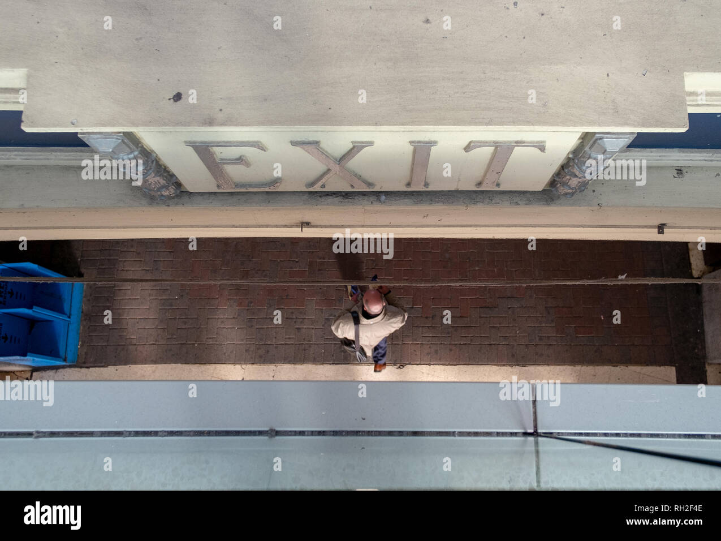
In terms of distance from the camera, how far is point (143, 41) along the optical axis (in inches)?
94.8

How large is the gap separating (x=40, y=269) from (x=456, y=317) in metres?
4.53

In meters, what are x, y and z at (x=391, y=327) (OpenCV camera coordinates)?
(0.31, 0.56, 4.42)

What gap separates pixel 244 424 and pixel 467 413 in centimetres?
105

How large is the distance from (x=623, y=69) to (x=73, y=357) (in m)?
5.84

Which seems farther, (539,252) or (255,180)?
(539,252)

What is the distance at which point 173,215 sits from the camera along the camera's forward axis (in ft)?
11.8

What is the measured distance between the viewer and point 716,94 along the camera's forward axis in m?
2.49

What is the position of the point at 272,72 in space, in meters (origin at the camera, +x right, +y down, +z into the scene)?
(-0.47, -1.05, 2.37)

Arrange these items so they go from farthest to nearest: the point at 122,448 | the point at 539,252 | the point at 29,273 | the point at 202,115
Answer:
the point at 539,252 > the point at 29,273 > the point at 202,115 > the point at 122,448

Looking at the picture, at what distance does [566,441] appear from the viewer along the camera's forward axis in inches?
81.3

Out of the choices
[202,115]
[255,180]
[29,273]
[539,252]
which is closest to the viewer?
[202,115]

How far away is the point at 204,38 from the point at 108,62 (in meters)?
0.53

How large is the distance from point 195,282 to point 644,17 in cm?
300

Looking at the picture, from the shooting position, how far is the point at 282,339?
529 cm

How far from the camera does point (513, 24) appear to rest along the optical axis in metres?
2.41

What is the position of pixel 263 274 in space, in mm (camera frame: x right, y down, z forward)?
(-1177, 52, 5405)

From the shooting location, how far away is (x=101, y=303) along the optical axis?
5.41 metres

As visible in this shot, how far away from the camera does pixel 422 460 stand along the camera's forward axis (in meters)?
1.91

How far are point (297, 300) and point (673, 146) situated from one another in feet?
12.8

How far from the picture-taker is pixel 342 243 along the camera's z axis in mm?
5337

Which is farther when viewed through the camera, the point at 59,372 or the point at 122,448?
the point at 59,372

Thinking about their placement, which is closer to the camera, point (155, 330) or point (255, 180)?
point (255, 180)
